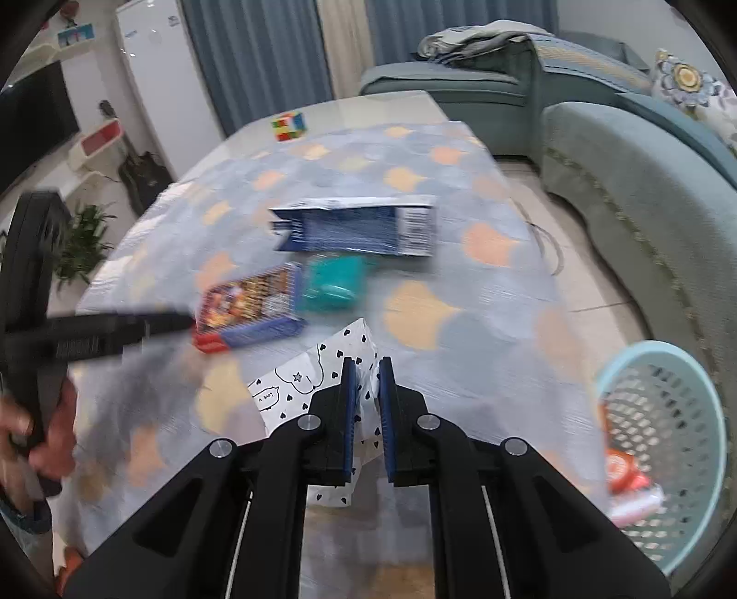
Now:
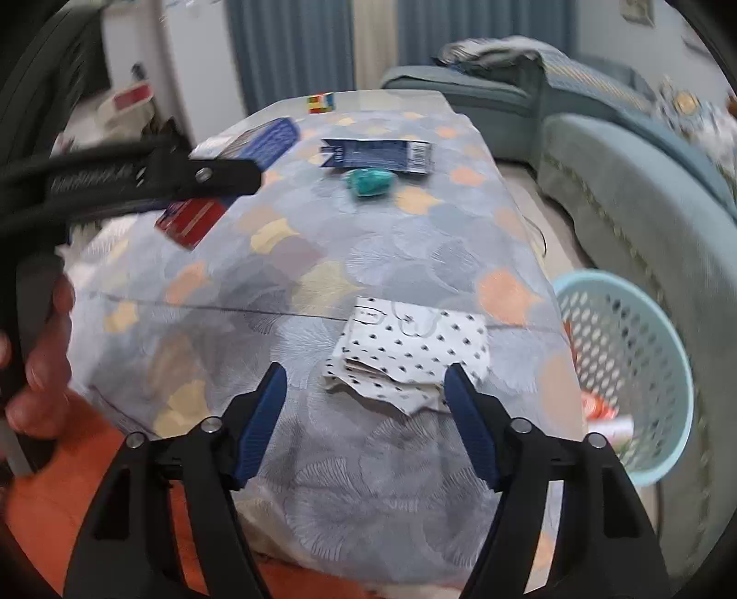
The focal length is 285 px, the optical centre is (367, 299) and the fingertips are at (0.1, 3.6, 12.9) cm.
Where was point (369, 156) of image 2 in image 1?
[341, 232]
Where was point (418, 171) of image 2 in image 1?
[417, 254]
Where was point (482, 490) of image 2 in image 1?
out of view
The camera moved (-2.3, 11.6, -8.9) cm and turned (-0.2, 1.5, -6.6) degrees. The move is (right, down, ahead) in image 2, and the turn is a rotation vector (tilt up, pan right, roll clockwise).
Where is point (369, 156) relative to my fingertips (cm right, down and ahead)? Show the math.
Match in image 1: (341, 232)
Lens distortion: too large to triangulate
Estimated depth ≈ 30.2 cm
Right of the camera ≈ 0.2 cm
Down from the camera ≈ -16.6 cm
Offset = (right, down, depth) - fingertips = (0.2, -16.6, 30.2) - (0.1, 3.6, 12.9) = (0.1, -20.2, 17.3) cm
Would closing now pinch that exact spot? no
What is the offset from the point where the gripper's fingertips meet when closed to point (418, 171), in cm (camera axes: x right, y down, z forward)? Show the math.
Match in image 1: (417, 254)
Lens distortion: too large to triangulate
Estimated depth ≈ 29.1 cm
Right of the camera ≈ 5.7 cm
Down from the camera ≈ -14.3 cm
Offset = (right, down, depth) - fingertips = (5.7, -14.3, 29.1) - (0.1, 3.6, 12.9) = (5.6, -17.9, 16.2) cm
Would closing now pinch that exact spot? no
